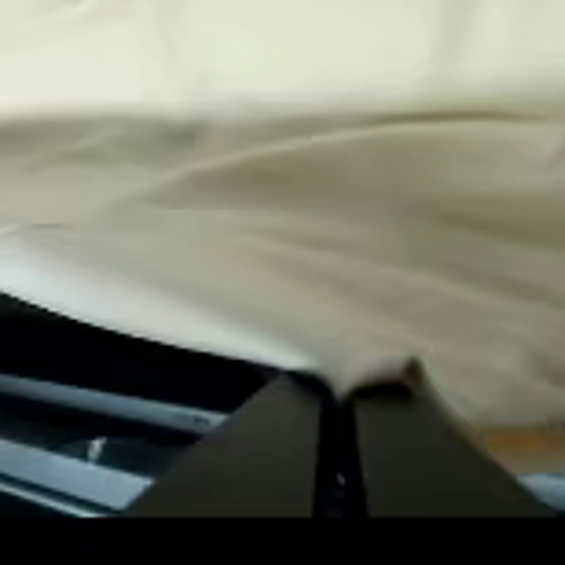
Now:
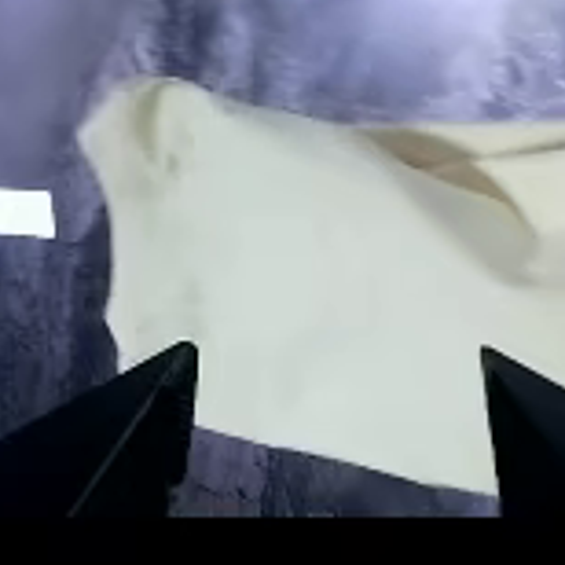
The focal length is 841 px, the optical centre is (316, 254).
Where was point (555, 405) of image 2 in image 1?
on the gripper
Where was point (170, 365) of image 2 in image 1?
on the gripper
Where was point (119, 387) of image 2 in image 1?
on the gripper
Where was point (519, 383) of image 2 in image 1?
on the gripper
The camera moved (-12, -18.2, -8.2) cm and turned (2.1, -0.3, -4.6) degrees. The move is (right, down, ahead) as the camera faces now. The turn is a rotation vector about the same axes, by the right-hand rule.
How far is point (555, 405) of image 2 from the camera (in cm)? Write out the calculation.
In image 1: it moves with the camera, so can't triangulate
Estimated depth ≈ 13.3 cm
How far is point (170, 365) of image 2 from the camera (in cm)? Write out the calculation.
In image 1: it moves with the camera, so can't triangulate
Estimated depth ≈ 14.9 cm
